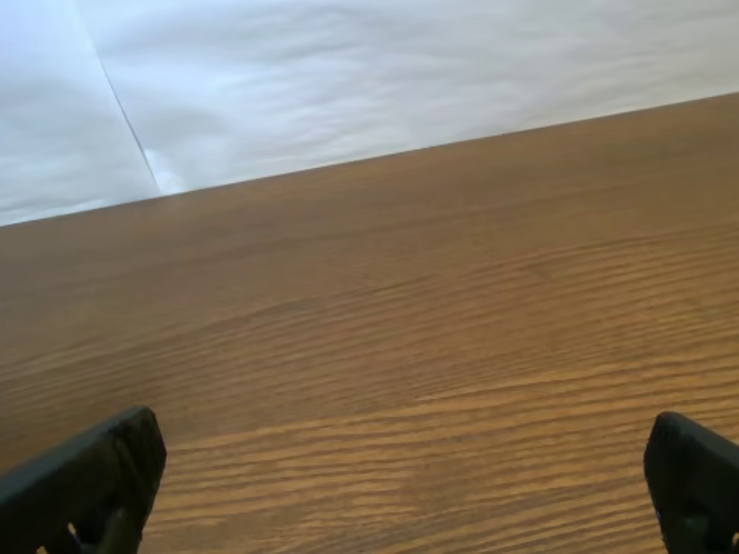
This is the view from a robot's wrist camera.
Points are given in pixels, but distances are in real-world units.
> Measure pixel (531, 134) to pixel (735, 516), straight line.
584 mm
> Between pixel (325, 443) and pixel (105, 407), how far is it?
165 mm
> depth from camera for pixel (521, 26)
543 mm
> which one is more distant pixel (735, 516) or pixel (531, 134)
pixel (531, 134)
> nearer the camera? pixel (105, 407) or pixel (325, 443)
pixel (325, 443)
> Find the depth of pixel (727, 30).
554 mm
> How far away does pixel (698, 226) sit from the point where this was shot?
391 mm
> So how far is pixel (698, 226) from pixel (727, 30)?
329 mm
